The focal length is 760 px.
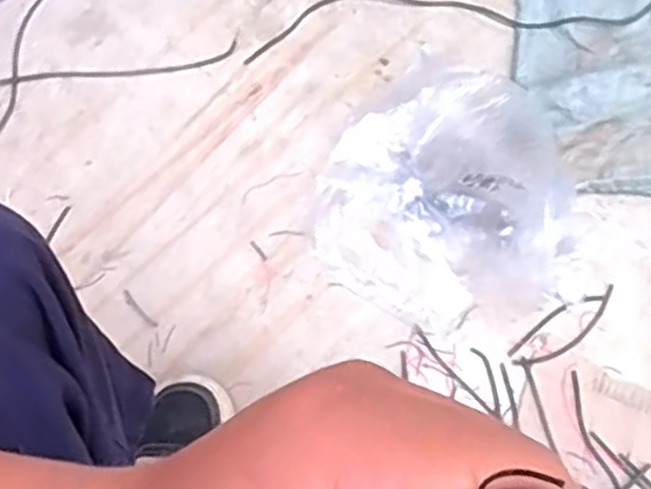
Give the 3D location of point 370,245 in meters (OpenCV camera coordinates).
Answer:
(0.046, 0.001, 0.778)

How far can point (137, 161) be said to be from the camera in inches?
33.27

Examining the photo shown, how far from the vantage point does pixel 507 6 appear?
89.2 cm

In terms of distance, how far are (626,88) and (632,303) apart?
9.02 inches

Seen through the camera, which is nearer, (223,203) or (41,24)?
(223,203)

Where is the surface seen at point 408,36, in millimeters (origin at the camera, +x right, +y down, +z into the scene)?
(95, -236, 881)

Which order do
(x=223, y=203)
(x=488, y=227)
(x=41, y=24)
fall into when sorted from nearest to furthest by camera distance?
(x=488, y=227), (x=223, y=203), (x=41, y=24)

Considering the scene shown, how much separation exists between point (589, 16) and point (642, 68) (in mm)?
98

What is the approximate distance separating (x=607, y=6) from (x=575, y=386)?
44.5 centimetres

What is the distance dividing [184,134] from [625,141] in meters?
0.478

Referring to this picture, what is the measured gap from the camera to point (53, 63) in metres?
0.892

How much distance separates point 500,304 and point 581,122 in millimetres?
218

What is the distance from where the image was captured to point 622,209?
2.629 feet

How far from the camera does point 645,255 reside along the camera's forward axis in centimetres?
78.0

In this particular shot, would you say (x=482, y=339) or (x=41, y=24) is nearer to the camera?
(x=482, y=339)

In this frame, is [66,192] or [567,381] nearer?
[567,381]

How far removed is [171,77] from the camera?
0.878 meters

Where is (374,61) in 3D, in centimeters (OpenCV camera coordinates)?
(5.5, -20.6, 87.6)

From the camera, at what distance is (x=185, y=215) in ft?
2.696

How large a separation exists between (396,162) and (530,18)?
0.913 feet

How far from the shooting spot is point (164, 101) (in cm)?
86.9

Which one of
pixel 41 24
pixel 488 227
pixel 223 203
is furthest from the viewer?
pixel 41 24

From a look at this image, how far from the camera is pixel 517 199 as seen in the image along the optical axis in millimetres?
697
